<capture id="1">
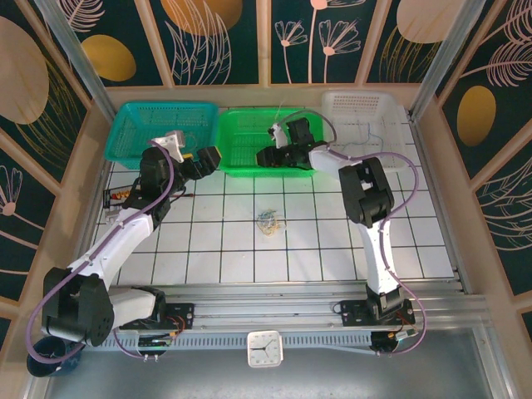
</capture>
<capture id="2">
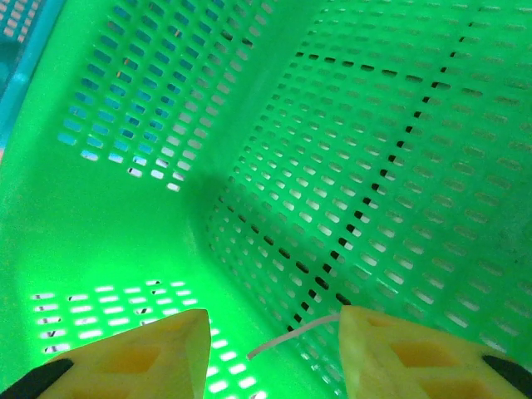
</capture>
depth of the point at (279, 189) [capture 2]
Roughly 169 millimetres

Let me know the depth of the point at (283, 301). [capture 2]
Roughly 153 millimetres

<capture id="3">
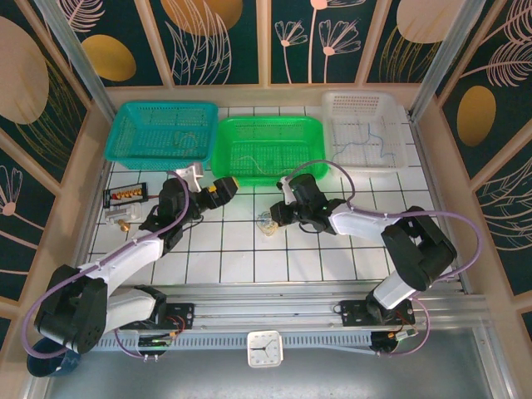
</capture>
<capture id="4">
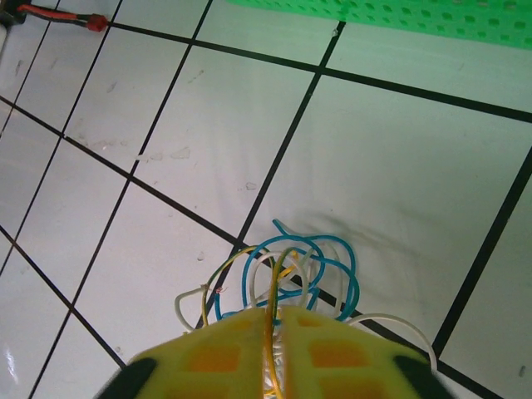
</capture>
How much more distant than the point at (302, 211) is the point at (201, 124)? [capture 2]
Roughly 31 millimetres

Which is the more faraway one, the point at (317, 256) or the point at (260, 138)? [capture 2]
The point at (260, 138)

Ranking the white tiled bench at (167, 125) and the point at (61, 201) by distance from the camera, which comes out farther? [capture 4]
The point at (61, 201)

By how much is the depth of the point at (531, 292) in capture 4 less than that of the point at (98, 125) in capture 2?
50 millimetres

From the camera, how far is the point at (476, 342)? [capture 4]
Roughly 119 millimetres

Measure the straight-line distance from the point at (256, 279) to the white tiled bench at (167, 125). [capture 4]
Roughly 119 millimetres

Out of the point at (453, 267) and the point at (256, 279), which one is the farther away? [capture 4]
The point at (256, 279)

